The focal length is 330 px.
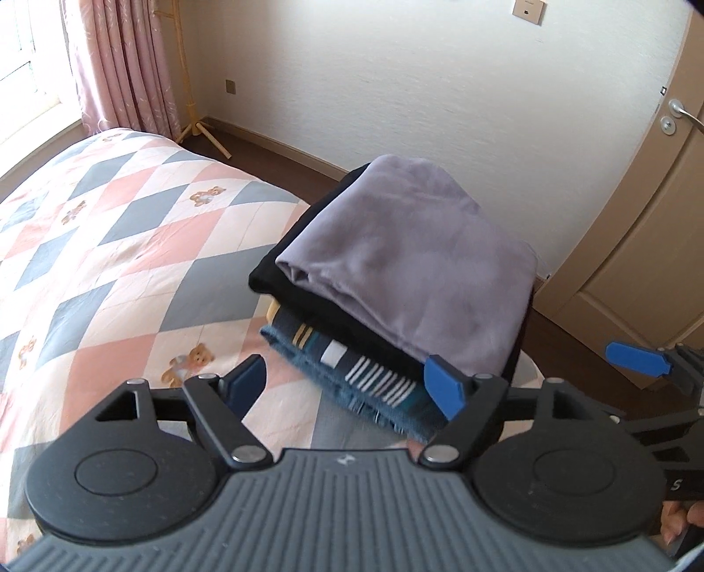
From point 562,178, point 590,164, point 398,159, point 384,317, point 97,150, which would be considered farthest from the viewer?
point 562,178

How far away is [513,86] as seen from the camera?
846mm

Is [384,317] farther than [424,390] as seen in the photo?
No

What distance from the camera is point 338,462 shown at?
0.059 meters

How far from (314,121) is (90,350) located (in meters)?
1.422

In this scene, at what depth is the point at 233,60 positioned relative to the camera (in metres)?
1.433

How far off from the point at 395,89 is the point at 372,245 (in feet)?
3.595

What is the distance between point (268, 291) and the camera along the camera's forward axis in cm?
33.5

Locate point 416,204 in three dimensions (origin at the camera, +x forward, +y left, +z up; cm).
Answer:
(33.2, -7.4, 7.8)

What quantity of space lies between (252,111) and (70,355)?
168.6 centimetres

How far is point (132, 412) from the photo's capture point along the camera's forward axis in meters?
0.081

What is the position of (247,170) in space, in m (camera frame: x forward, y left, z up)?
(1.652, 0.531, 0.588)

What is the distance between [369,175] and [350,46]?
109.7cm

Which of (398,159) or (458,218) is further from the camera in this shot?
(398,159)

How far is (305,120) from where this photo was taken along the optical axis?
4.894 ft

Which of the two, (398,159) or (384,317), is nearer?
(384,317)

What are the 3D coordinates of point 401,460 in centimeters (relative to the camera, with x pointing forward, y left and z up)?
(5.9, -1.1, -3.7)

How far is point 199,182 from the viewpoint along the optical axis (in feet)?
2.116

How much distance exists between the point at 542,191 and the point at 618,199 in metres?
0.322

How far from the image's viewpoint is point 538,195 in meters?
1.047

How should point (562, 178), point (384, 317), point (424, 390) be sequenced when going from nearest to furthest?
point (384, 317), point (424, 390), point (562, 178)

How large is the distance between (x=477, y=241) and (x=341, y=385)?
0.739ft

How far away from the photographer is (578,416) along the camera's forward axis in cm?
6.9
